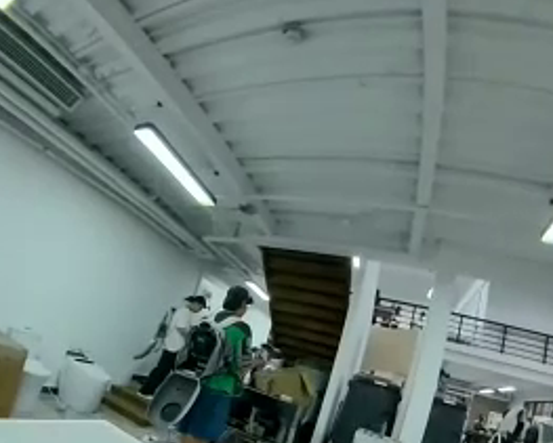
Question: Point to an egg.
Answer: no egg in this image

Question: Locate any tub and estimate the distance from the camera (m).
Answer: [34, 435], 0.85 metres

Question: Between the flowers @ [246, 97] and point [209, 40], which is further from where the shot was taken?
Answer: not visible

